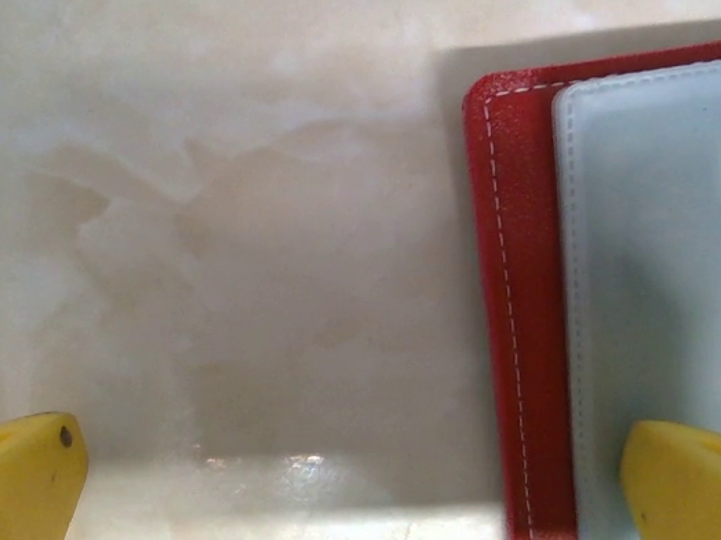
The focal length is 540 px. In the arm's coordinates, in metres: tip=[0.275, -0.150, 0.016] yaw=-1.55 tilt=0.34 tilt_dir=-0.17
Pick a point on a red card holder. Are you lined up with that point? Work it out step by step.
Red card holder: at (506, 108)
Going straight down, the gripper lands at: (351, 429)
Offset right in the picture ≈ 0.023 m
Offset up in the picture ≈ 0.058 m
Picture right, in the arm's axes = (cos(yaw), sin(yaw)) = (cos(-1.55), sin(-1.55)) = (0.021, -1.000)
Picture up, in the arm's axes = (-sin(yaw), cos(yaw)) = (1.000, 0.021)
Move = offset right × picture right + offset up × picture up = 0.023 × (0.021, -1.000) + 0.058 × (1.000, 0.021) = (0.058, -0.022) m
Goal = tip + move = (0.275, -0.150) + (0.058, -0.022) = (0.333, -0.172) m
Distance to move = √(0.058² + (-0.022)²) = 0.062 m
Lined up (within 0.02 m)? 0.062 ≥ 0.02, so no
